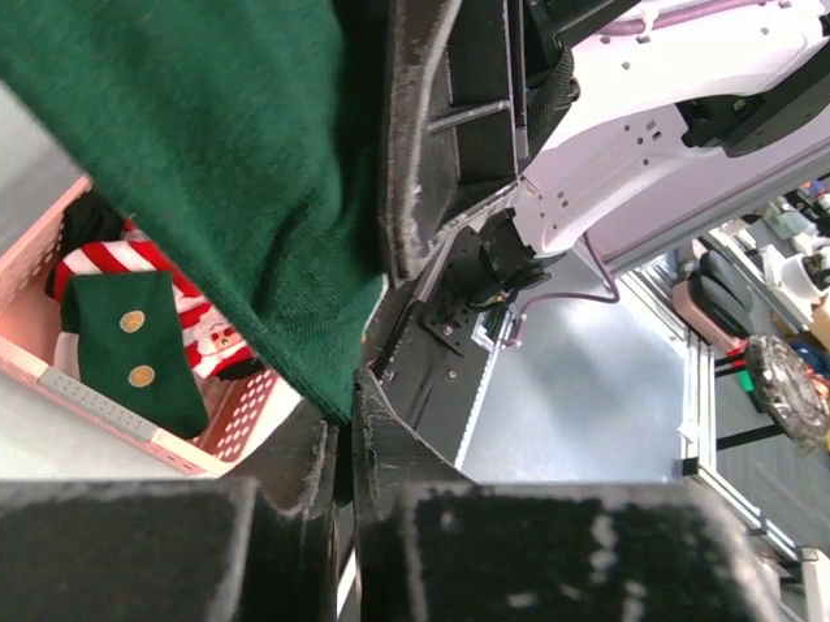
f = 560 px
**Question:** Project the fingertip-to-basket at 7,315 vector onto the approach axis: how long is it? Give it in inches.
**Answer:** 7.4

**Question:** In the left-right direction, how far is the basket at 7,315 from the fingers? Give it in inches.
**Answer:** left 10.2

